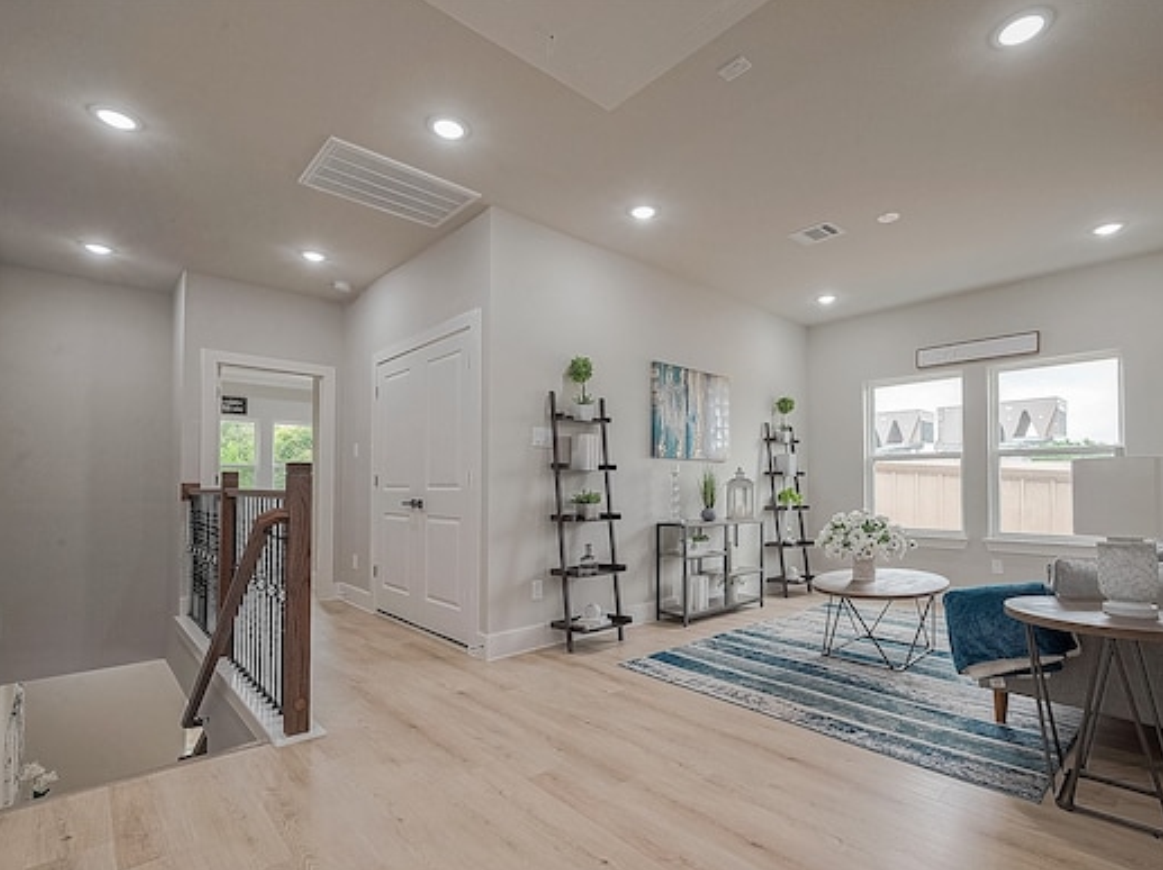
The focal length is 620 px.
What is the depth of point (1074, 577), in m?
2.385
